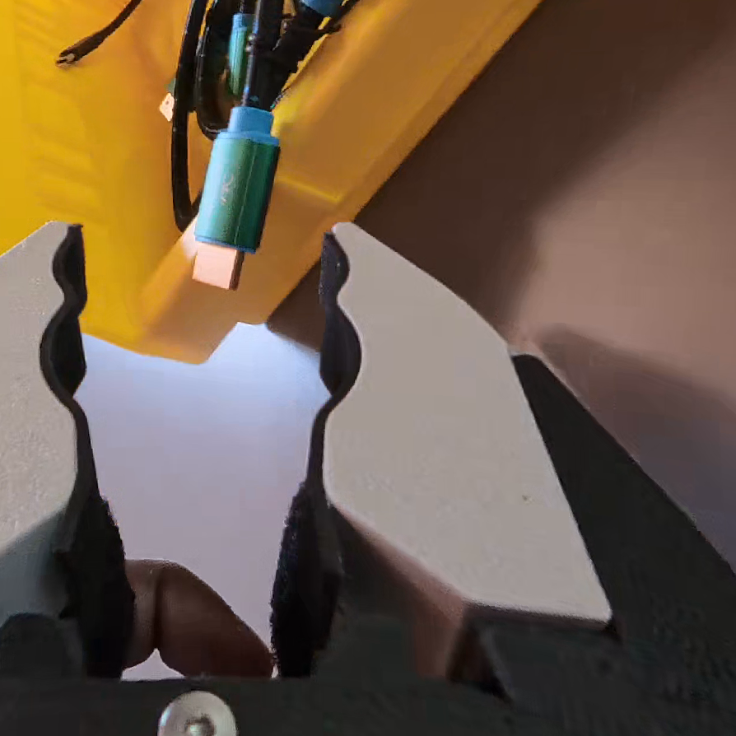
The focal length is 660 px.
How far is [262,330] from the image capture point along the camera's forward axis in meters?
0.222

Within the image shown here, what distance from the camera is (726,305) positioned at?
13.8cm

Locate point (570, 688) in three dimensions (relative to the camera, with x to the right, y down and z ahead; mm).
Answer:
(15, 26, 66)

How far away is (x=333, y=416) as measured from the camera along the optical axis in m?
0.085

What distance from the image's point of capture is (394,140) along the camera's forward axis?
0.535 ft

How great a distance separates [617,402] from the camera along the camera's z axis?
14.7 centimetres

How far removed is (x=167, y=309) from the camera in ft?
0.573

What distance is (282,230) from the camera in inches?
6.87

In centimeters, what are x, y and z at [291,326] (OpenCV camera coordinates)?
(-2.6, -1.5, 21.2)

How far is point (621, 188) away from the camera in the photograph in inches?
6.06

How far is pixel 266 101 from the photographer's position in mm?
149
